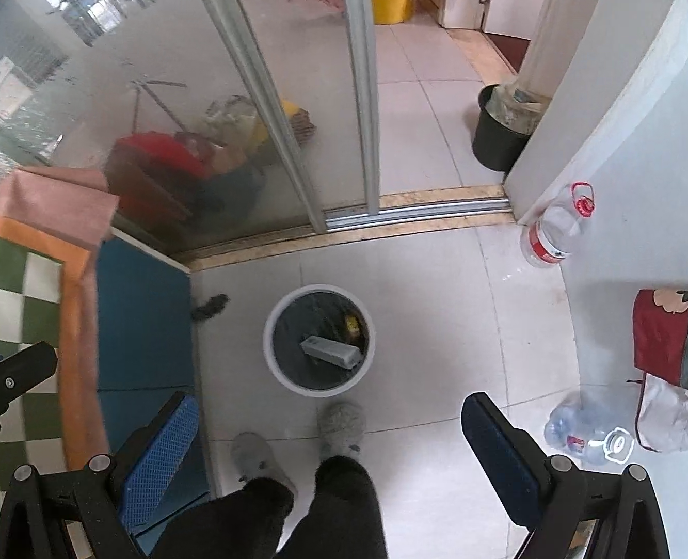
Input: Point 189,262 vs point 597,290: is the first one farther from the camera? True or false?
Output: true
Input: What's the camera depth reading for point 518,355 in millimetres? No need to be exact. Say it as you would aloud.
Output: eight hundred ninety millimetres
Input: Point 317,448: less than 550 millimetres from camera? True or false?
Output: false
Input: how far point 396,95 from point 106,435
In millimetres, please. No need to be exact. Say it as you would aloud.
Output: one thousand four hundred ninety-one millimetres
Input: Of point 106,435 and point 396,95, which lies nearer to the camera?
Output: point 106,435
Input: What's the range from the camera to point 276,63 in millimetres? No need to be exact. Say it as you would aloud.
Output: four hundred thirty-five millimetres
